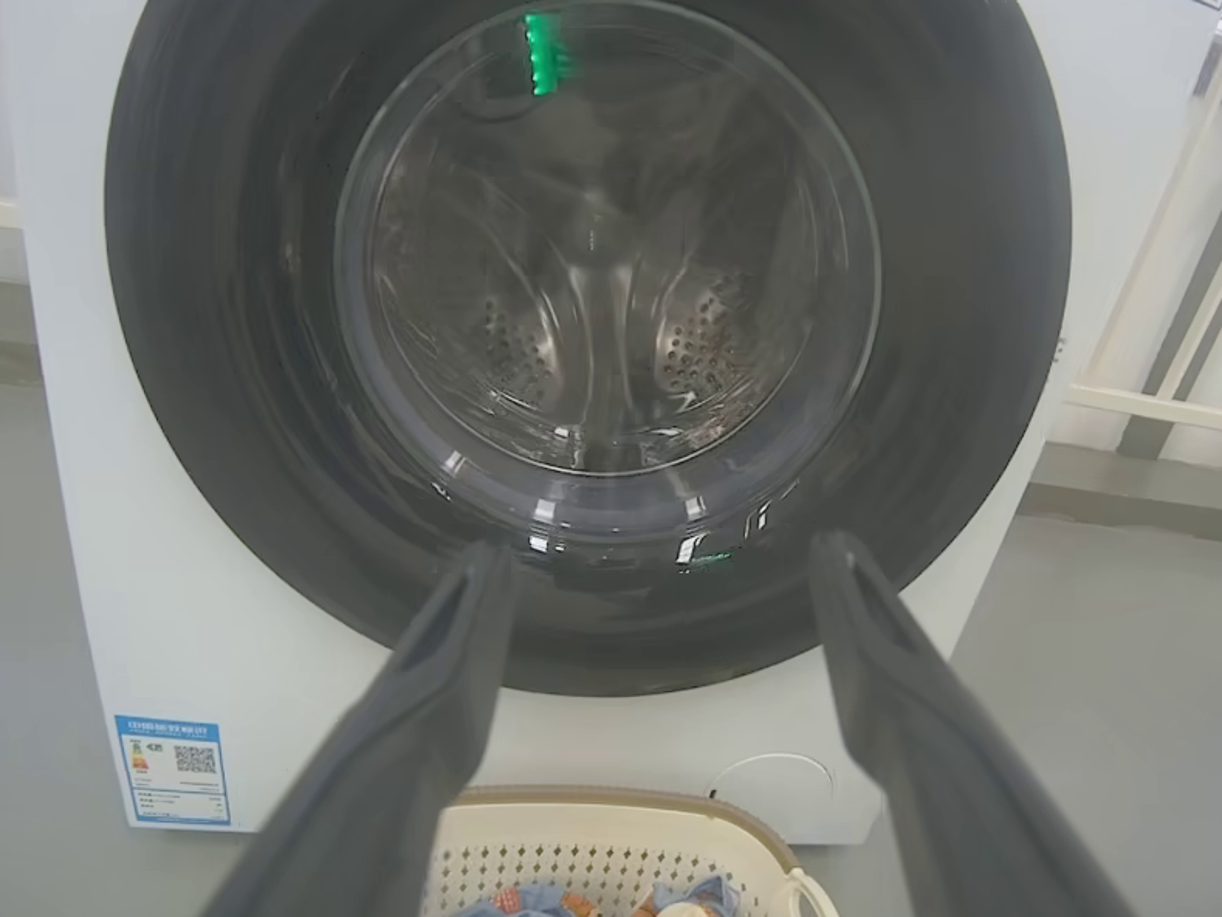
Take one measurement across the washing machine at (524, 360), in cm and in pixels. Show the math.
Physical span ≈ 59.2 cm
Edges: (42, 360), (1078, 360)
Span in pixels = 1078 - 42 = 1036 px
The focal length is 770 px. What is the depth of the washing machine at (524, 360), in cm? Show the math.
Distance from the camera = focal length * physical span / span in pixels = 770 * 59.2 / 1036 = 44.0 cm
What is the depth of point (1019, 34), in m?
0.339
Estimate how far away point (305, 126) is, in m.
0.351
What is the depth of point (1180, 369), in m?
1.551
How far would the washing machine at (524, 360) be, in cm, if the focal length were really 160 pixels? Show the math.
Distance from the camera = focal length * physical span / span in pixels = 160 * 59.2 / 1036 = 9.1 cm
